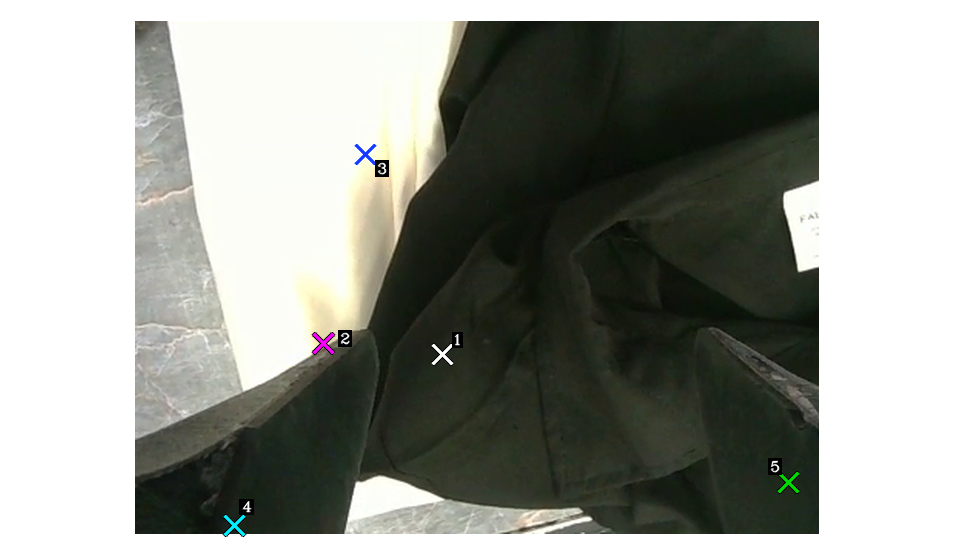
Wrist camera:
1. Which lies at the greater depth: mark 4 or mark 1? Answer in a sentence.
When mark 4 and mark 1 are compared by camera distance, the farther is mark 1.
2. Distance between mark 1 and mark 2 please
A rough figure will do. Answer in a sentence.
distance from mark 1 to mark 2 is roughly 68mm
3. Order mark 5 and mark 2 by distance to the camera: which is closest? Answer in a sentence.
Checking mark 5 against mark 2, the one with less depth is mark 5.
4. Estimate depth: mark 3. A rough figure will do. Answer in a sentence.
Mark 3 is at a depth of 236mm.
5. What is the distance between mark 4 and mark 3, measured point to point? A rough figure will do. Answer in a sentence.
The real-world distance between mark 4 and mark 3 is approximately 172mm.
